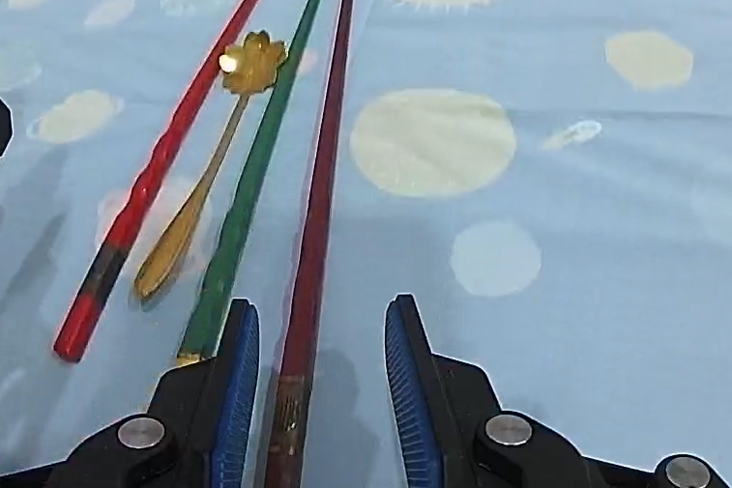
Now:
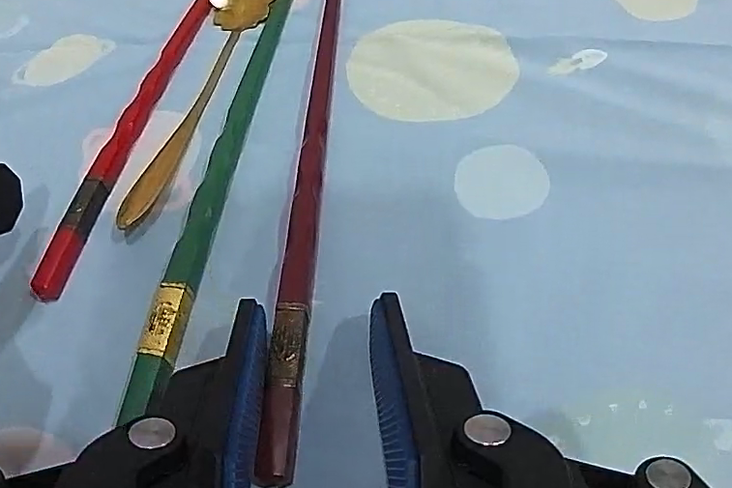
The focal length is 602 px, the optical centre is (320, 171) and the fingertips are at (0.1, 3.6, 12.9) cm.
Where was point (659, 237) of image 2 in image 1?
[643, 312]
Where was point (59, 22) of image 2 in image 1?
[71, 75]
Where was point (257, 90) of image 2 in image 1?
[265, 159]
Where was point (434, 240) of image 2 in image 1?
[433, 309]
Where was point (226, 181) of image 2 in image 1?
[237, 252]
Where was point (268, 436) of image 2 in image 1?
out of view
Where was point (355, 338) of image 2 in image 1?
[352, 408]
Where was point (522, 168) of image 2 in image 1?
[516, 245]
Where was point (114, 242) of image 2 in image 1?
[131, 309]
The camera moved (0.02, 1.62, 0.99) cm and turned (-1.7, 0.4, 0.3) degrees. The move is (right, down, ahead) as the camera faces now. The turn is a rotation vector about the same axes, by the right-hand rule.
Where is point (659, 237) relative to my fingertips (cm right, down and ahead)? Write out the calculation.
Same point in image 1: (643, 312)
Lens distortion: too large to triangulate
Depth ≈ 12.8 cm
Right of the camera ≈ 8.2 cm
Down from the camera ≈ 1.6 cm
From the fingertips = (right, down, depth) - fingertips = (8.2, 1.6, 12.8) - (0.1, 3.6, 12.9) = (8.1, -2.0, -0.1) cm
Between the fingers? no
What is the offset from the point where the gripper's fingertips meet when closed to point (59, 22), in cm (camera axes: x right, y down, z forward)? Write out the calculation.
Same point in image 1: (71, 75)
Lens distortion: too large to triangulate
Depth ≈ 25.0 cm
Right of the camera ≈ -11.9 cm
Down from the camera ≈ -6.8 cm
From the fingertips = (right, down, depth) - fingertips = (-11.9, -6.8, 25.0) - (0.1, 3.6, 12.9) = (-12.0, -10.4, 12.1) cm
Between the fingers? no
